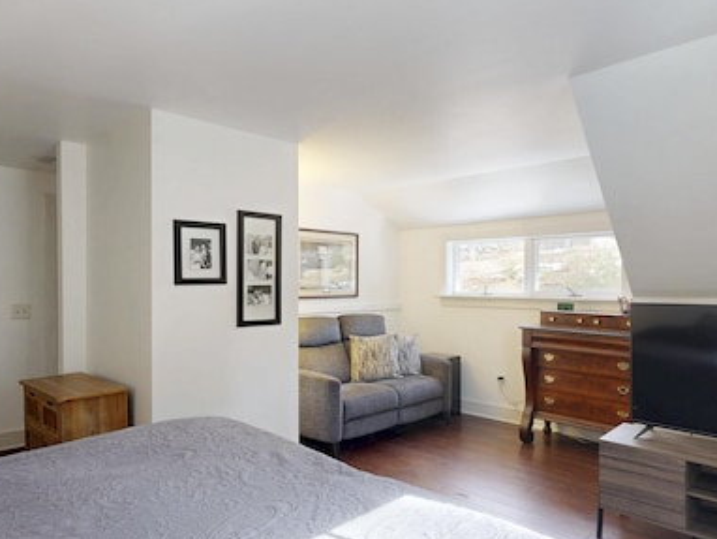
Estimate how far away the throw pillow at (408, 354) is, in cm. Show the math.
Edge pixels: (406, 335), (410, 375)
Real size ≈ 38.1 cm
Apparent size = √((410 - 406)² + (375 - 335)²) = 40 px
Focal length ≈ 520 px
Distance = focal length · real size / apparent size = 520 · 38.1 / 40 = 495.3 cm
